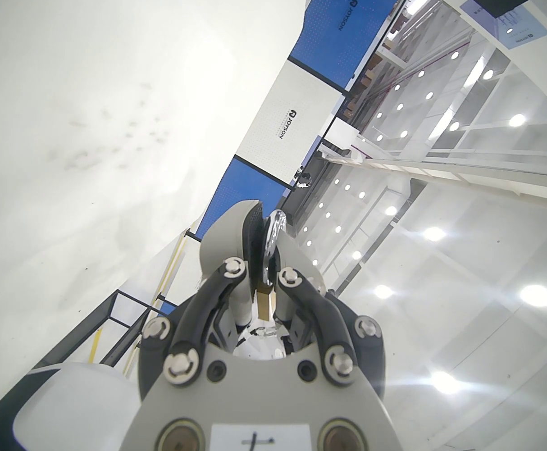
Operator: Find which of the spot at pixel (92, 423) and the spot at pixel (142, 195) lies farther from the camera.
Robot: the spot at pixel (92, 423)
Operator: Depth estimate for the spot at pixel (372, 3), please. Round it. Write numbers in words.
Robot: two hundred thirty-nine centimetres
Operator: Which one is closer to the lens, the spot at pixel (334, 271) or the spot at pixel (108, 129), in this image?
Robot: the spot at pixel (108, 129)
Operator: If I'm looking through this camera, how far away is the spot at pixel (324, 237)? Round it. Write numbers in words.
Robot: one thousand one hundred thirteen centimetres
